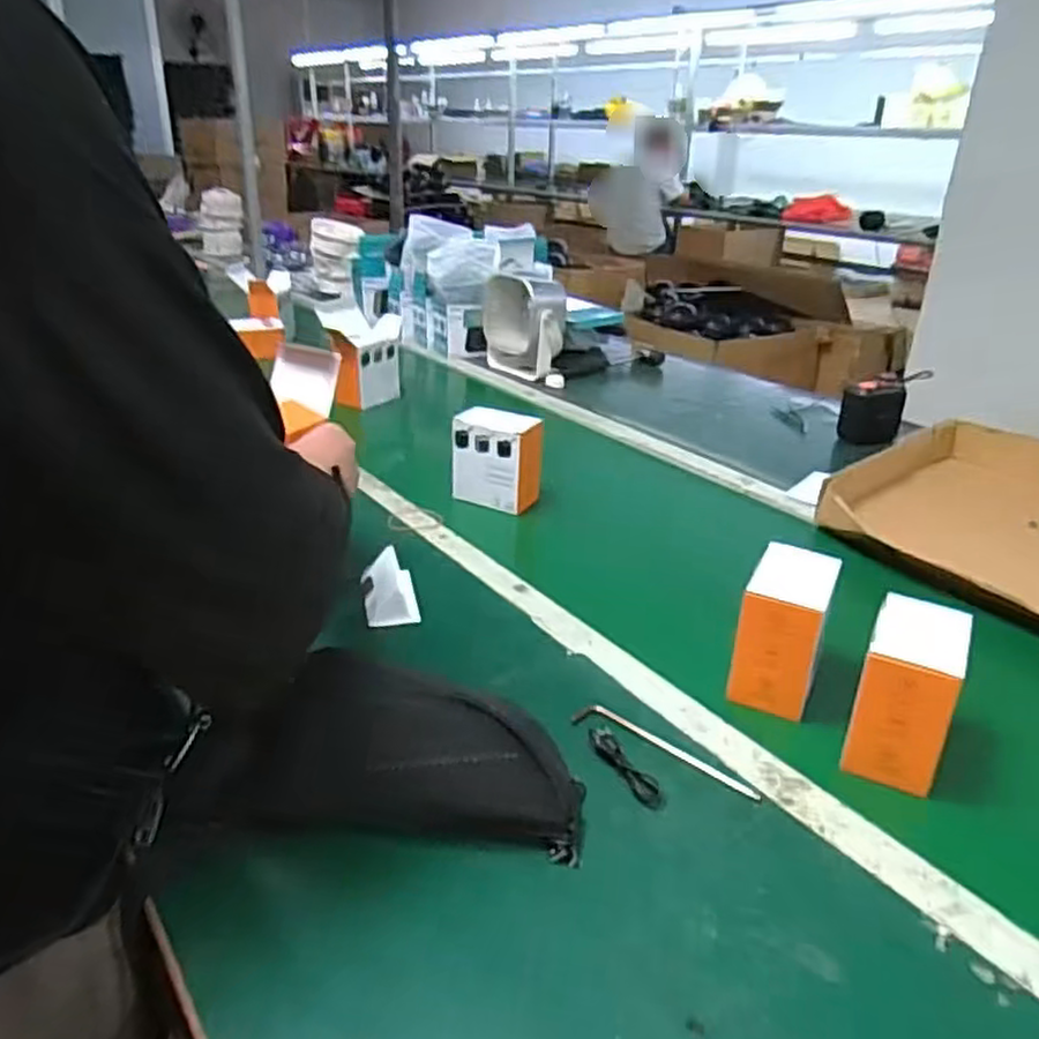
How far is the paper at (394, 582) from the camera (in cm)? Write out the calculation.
Endpoints: (386, 546), (405, 626)
Real size ≈ 8.3 cm
Size in pixels = √((405 - 386)² + (626 - 546)²) = 82 px
Focal length ≈ 810 px
Depth = focal length · real size / size in pixels = 810 · 8.3 / 82 = 82.0 cm
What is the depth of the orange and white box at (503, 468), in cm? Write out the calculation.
Endpoints: (498, 409), (498, 511)
Real size ≈ 13.2 cm
Size in pixels = 511 - 409 = 102 px
Depth = focal length · real size / size in pixels = 810 · 13.2 / 102 = 104.8 cm
